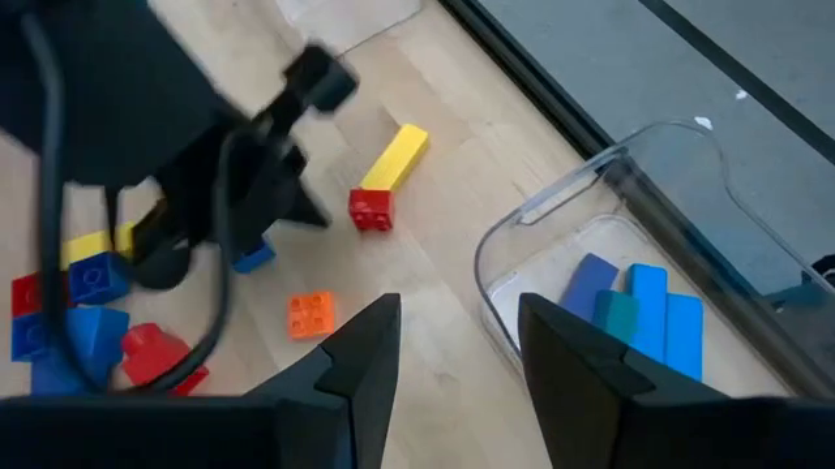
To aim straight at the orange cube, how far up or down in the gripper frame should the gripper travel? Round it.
down 11 centimeters
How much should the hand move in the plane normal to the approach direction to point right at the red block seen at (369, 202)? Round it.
left 5 centimeters; down 3 centimeters
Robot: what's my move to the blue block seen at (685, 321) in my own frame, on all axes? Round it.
right 17 centimeters; down 10 centimeters; forward 16 centimeters
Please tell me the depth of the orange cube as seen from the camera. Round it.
approx. 31 centimeters
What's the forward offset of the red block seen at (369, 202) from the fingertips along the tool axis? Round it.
approx. 22 centimeters
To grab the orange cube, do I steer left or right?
left
